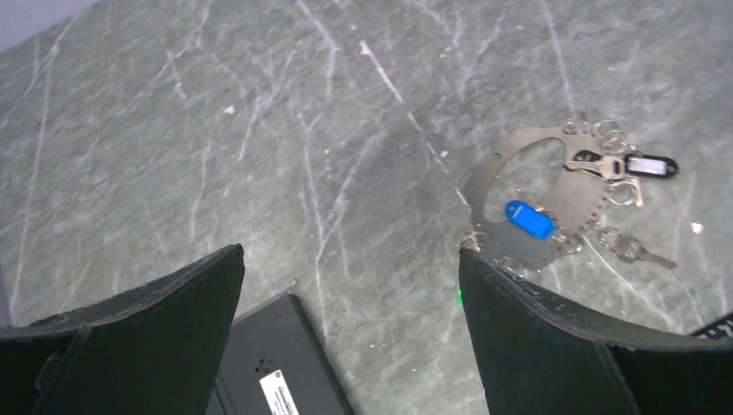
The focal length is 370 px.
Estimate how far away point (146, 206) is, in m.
0.43
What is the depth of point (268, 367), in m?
0.34
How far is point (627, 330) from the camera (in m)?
0.07
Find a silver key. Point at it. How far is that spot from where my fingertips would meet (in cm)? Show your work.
Where the fingertips would meet: at (350, 253), depth ≈ 14.9 cm
Silver key: at (609, 166), depth ≈ 36.8 cm
Forward = object depth − fingertip depth = 36.8 − 14.9 = 21.9 cm
Right of the fingertips ≈ 24.9 cm
Down from the fingertips ≈ -6.1 cm
Distance = √(forward² + right² + down²) = √(21.9² + 24.9² + (-6.1)²) = 33.7 cm
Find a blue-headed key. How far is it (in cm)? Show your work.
Position in the image: (530, 220)
Edge pixels: (506, 204), (550, 233)
Size in the image = √((550 − 506)² + (233 − 204)²) = 53 px
Actual size ≈ 4.9 cm
Depth = focal length × actual size ÷ size in the image = 370 × 4.9 ÷ 53 = 34.2 cm
